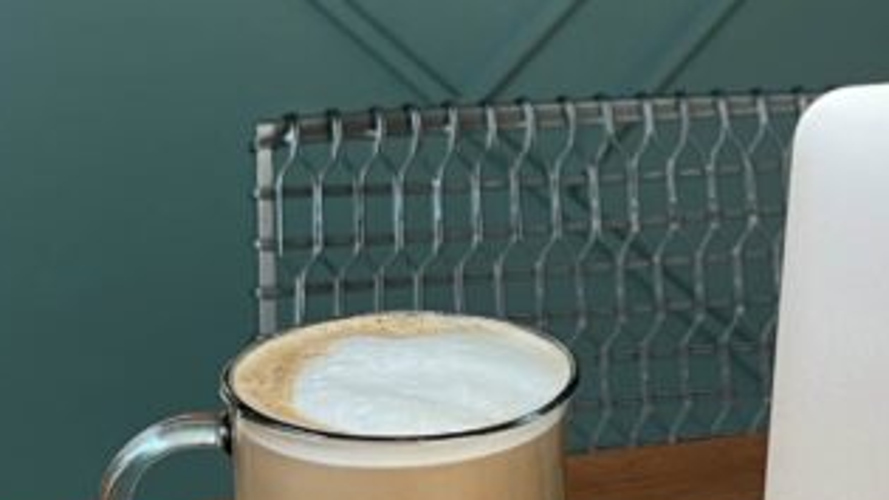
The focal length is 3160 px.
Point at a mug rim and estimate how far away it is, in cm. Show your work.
Pixel: (402, 439)
Edge pixels: (224, 394), (582, 377)
Size in pixels = sqrt((582 - 224)^2 + (394 - 377)^2) = 358 px
True size ≈ 9.0 cm
Depth = focal length * true size / size in pixels = 3160 * 9.0 / 358 = 79.4 cm
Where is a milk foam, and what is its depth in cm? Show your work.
Pixel: (399, 377)
Edge pixels: (232, 377), (563, 374)
Size in pixels = sqrt((563 - 232)^2 + (377 - 374)^2) = 331 px
True size ≈ 8.6 cm
Depth = focal length * true size / size in pixels = 3160 * 8.6 / 331 = 82.1 cm
